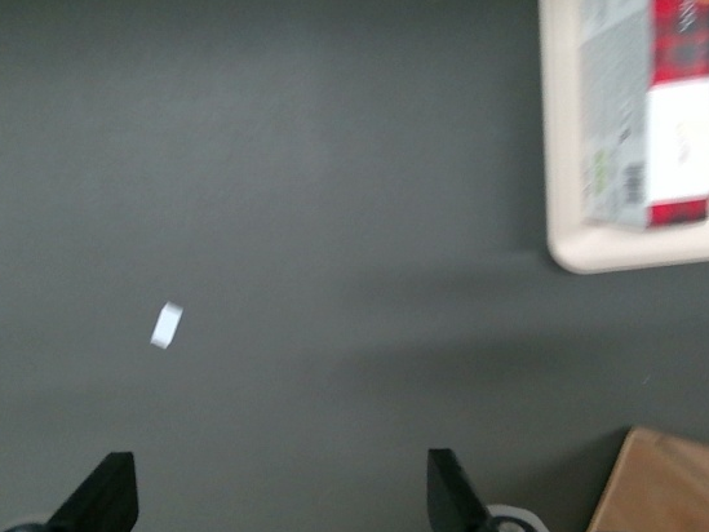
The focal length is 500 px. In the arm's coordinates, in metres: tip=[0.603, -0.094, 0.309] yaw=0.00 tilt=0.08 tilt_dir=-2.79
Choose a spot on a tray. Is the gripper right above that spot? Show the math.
Tray: pixel (570, 235)
Where the gripper would land: (323, 287)
Error right in the picture ≈ 0.214 m
Error up in the picture ≈ 0.047 m
Picture right, in the arm's axes = (cos(yaw), sin(yaw)) = (cos(0.00), sin(0.00)) = (1.000, 0.000)
Picture up, in the arm's axes = (-sin(yaw), cos(yaw)) = (0.000, 1.000)
Move = error right × picture right + error up × picture up = 0.214 × (1.000, 0.000) + 0.047 × (0.000, 1.000) = (0.214, 0.047) m
New position = tip + move = (0.603, -0.094) + (0.214, 0.047) = (0.817, -0.047) m
Distance to move = √(0.214² + 0.047²) = 0.219 m
Lined up (within 0.02 m)? 0.219 ≥ 0.02, so no
